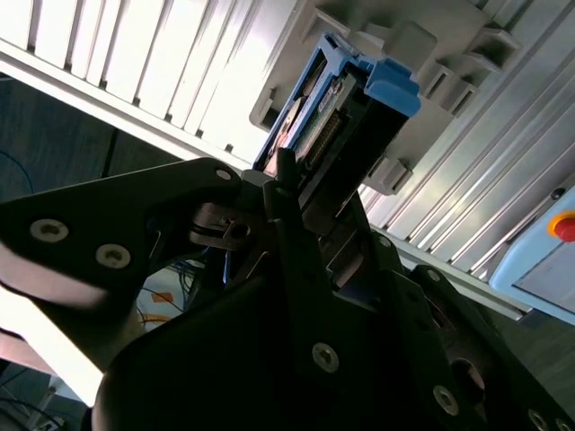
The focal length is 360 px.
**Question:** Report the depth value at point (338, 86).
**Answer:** 139 millimeters

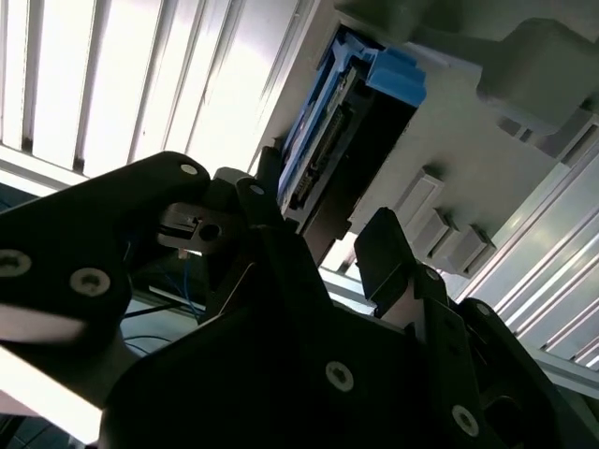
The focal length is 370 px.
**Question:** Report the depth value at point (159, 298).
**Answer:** 1260 millimeters

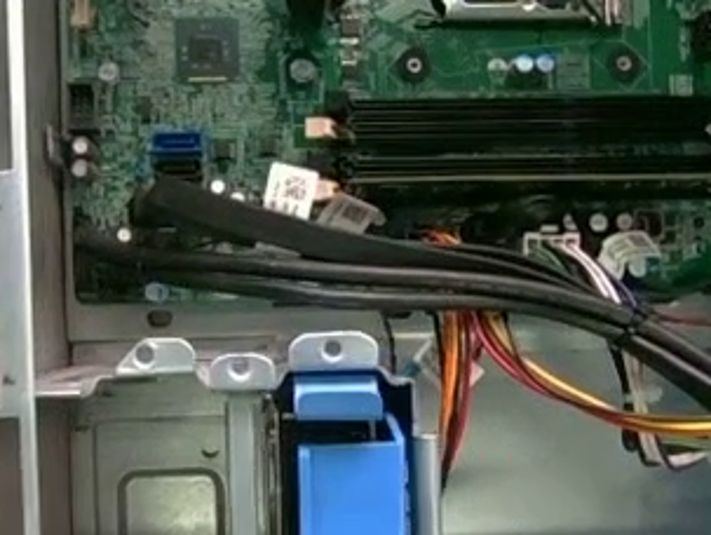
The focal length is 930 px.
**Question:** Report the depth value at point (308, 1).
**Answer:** 279 millimeters

